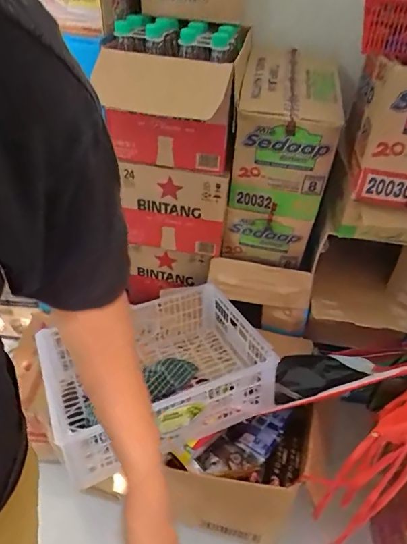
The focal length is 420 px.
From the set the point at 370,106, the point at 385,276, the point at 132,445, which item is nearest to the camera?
the point at 132,445

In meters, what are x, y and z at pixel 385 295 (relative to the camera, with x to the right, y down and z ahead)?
(0.484, 0.062, 1.110)

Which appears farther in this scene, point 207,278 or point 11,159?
point 207,278

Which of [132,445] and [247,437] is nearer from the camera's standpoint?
[132,445]

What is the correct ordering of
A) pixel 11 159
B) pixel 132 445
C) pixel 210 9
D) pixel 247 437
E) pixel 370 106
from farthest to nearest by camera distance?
1. pixel 247 437
2. pixel 210 9
3. pixel 370 106
4. pixel 132 445
5. pixel 11 159

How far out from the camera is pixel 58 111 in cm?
19.2

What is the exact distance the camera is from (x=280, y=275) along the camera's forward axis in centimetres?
103.8

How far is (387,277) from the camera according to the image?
1079 millimetres

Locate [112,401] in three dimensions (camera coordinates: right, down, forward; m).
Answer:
(-0.085, 0.121, 0.387)

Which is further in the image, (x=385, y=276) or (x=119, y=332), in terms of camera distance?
(x=385, y=276)

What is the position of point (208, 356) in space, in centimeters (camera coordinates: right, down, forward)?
(1.3, 21.0, 103.3)

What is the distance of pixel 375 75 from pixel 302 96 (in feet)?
0.58

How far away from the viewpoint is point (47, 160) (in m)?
0.20

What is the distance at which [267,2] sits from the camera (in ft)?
3.08

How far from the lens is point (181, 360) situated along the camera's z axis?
995 millimetres

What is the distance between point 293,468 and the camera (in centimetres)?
93.7

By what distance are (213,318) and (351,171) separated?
0.48 metres

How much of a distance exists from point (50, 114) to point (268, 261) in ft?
2.96

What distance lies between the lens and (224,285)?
1103mm

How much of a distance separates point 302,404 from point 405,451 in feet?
1.20

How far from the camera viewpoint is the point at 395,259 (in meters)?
1.00

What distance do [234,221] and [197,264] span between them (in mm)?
177

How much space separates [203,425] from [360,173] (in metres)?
0.59
